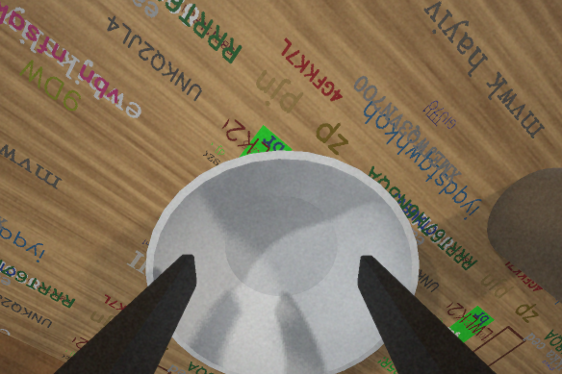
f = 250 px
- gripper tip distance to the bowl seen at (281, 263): 4.7 cm
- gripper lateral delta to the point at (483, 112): right 10.2 cm
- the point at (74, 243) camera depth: 14.3 cm
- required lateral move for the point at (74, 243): left
